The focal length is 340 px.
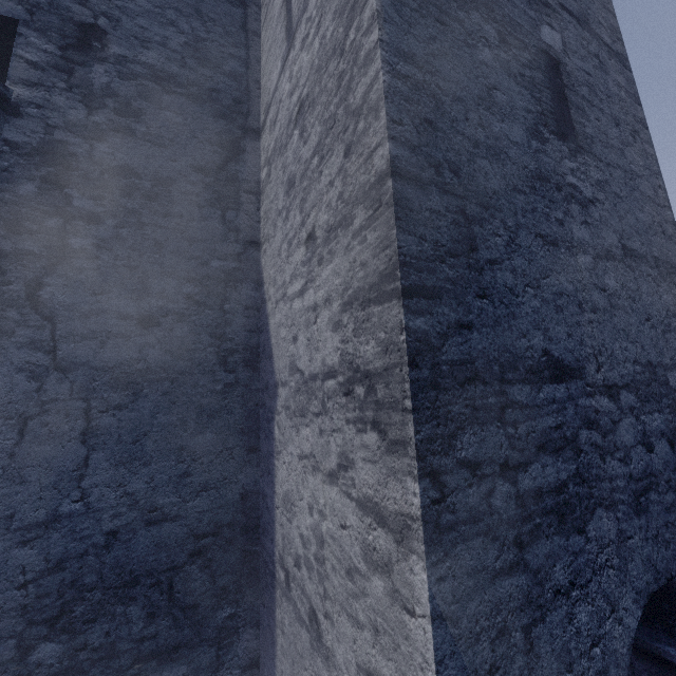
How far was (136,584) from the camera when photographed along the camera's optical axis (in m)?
2.82

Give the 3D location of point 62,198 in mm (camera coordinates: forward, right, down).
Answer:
(3180, -2588, -1317)

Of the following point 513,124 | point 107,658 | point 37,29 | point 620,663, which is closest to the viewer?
point 620,663

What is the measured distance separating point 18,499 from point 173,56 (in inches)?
190

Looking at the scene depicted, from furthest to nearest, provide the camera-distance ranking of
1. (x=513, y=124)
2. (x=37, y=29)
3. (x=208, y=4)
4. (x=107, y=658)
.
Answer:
(x=208, y=4) > (x=37, y=29) > (x=107, y=658) > (x=513, y=124)

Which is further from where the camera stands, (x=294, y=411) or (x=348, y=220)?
(x=294, y=411)

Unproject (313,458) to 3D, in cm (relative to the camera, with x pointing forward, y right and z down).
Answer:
(226, -17, 81)

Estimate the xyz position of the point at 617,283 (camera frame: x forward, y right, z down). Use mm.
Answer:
(2443, 2020, -393)

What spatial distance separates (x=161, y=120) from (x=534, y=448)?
4679 millimetres

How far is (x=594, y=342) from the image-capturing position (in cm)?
213

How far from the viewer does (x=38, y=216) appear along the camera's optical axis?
3062 millimetres

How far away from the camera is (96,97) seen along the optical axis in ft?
11.5

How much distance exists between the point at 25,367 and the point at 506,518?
143 inches

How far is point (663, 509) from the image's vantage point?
2.09 metres

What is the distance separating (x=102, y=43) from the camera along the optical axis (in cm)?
365

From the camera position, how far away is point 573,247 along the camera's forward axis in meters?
2.26

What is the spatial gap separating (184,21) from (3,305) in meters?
3.97

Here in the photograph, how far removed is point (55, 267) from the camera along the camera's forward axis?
9.98 ft

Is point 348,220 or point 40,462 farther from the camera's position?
point 40,462

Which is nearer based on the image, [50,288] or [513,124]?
[513,124]

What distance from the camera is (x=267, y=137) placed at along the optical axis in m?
3.94

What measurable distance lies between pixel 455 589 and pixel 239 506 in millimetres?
2517

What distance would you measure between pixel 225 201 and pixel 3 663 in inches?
170
